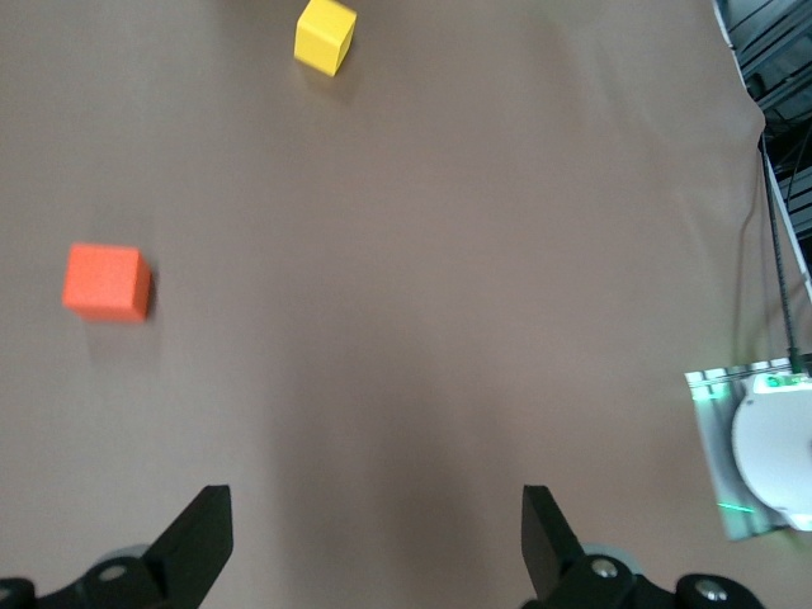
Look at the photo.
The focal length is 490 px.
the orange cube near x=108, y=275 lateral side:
left
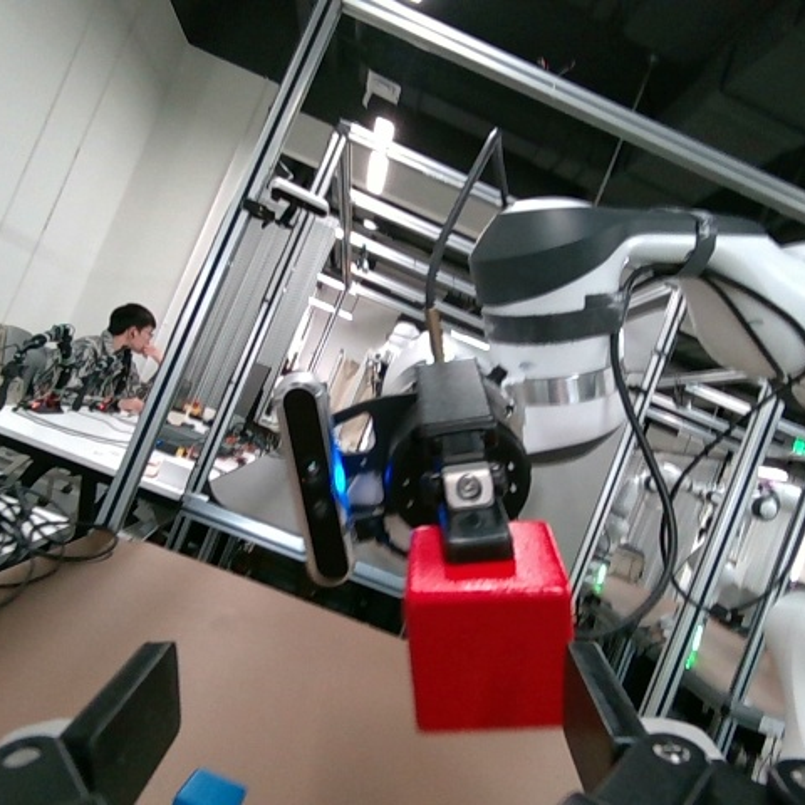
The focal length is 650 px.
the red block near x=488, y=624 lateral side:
right
